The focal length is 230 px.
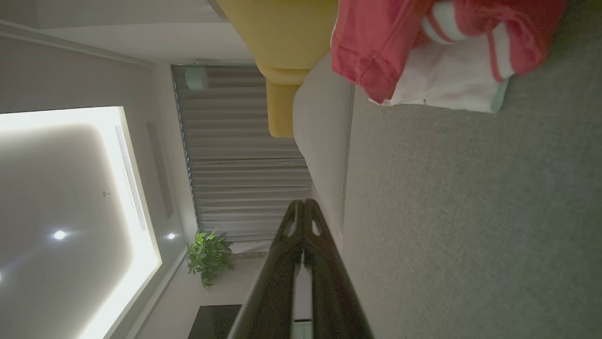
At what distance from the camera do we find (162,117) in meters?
3.421

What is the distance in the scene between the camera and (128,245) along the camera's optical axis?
9.692 feet

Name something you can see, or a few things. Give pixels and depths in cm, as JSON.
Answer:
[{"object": "garment", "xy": [426, 49], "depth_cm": 15.5}]

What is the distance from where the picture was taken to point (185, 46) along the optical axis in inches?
85.96

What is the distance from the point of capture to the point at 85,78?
211.4 cm

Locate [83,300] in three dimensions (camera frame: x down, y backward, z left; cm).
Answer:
(113.5, -224.6, 220.6)

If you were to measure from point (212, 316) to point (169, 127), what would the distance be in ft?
8.938

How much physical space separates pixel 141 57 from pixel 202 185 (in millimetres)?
1949

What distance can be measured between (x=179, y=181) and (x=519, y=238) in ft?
13.860

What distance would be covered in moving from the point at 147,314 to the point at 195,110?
2851 mm

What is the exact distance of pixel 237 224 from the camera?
420.2 centimetres

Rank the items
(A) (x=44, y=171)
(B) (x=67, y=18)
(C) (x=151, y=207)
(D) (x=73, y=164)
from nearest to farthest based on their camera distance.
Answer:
(B) (x=67, y=18) < (A) (x=44, y=171) < (D) (x=73, y=164) < (C) (x=151, y=207)

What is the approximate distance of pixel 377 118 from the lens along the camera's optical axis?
0.865 feet

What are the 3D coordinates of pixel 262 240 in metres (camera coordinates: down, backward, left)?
(0.971, -4.353, 0.730)

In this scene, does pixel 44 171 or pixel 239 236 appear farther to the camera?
pixel 239 236

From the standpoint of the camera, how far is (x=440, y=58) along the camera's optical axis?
143mm

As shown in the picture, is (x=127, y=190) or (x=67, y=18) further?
(x=127, y=190)

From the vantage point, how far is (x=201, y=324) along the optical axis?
8.668ft
